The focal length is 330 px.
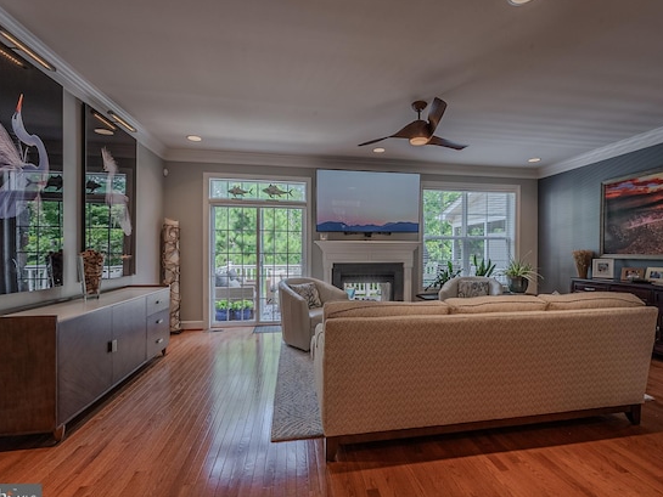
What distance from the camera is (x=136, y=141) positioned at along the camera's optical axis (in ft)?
13.1

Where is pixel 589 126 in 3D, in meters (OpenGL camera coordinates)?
(2.96, 1.39, -3.67)

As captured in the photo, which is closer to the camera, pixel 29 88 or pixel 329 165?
pixel 29 88

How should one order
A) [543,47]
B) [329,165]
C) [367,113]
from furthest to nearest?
[329,165], [367,113], [543,47]

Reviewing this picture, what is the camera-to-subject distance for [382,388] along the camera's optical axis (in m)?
1.82

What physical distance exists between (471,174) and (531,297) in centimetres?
392

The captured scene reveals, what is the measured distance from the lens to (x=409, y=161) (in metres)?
5.25

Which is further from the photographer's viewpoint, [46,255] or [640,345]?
[46,255]

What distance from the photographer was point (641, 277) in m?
3.85

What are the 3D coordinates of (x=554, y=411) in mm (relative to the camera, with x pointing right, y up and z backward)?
(1398, -1021, -2000)

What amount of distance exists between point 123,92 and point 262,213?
2.30m

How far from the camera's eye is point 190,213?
16.1ft

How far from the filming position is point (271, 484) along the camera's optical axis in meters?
1.67

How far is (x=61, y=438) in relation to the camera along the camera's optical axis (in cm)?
211

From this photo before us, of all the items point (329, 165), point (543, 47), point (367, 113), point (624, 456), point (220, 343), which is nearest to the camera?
point (624, 456)

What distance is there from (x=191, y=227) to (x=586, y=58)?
479cm

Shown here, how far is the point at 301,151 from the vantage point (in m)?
4.80

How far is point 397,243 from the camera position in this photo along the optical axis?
518 centimetres

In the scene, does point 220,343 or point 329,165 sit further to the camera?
point 329,165

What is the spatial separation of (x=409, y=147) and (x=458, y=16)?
2570 millimetres

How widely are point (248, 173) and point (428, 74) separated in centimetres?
309

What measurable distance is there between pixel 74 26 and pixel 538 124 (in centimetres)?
421

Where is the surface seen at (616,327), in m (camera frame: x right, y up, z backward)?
(1.78, -0.49, -1.98)
